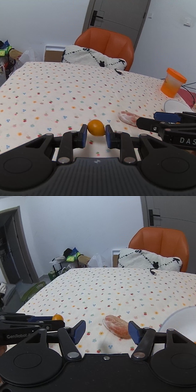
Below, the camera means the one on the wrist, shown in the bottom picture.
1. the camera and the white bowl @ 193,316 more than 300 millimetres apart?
no
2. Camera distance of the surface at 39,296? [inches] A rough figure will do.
The surface at 39,296 sits about 15 inches away.
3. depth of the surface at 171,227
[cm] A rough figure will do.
106 centimetres from the camera.
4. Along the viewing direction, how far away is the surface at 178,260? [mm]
About 545 millimetres.
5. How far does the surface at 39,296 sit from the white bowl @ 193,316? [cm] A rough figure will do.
I'd say 45 centimetres.
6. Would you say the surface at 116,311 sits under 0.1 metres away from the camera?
no
